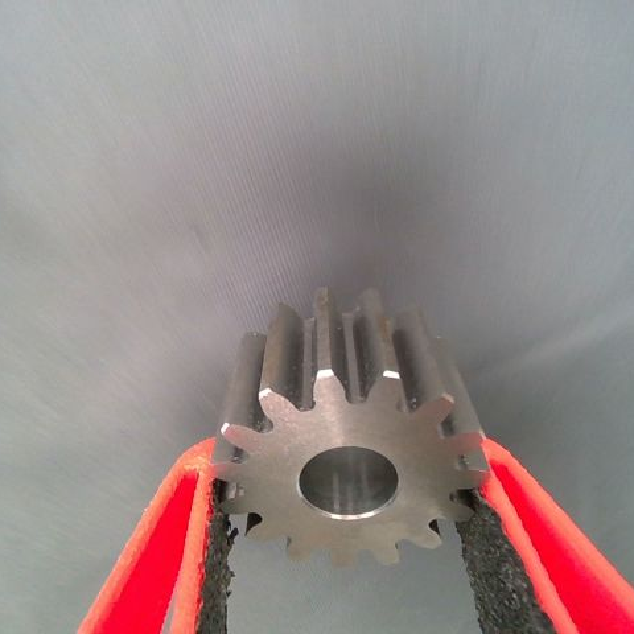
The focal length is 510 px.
Operator: Could you tell me the width of the gear @ x=352, y=435? No need to be exact. Say it as you would aloud.
Robot: Four centimetres
Operator: How much distance separates the camera from the gear @ x=352, y=435? No need to be exact. Say it as you would aloud.
Robot: Seven centimetres
